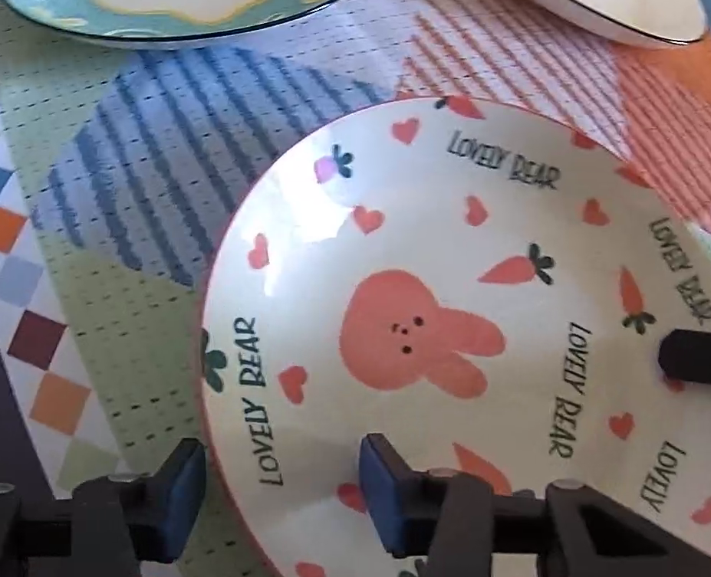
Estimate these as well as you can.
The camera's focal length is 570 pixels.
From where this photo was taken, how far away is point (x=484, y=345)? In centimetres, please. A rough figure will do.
I'd estimate 20 centimetres.
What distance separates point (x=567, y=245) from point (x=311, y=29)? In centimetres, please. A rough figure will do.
The distance is about 16 centimetres.
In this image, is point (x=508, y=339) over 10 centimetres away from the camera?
yes
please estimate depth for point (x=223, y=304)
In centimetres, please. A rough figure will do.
It's 16 centimetres away.
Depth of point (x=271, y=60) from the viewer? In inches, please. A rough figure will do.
10 inches from the camera.
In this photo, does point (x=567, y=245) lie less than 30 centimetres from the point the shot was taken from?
yes
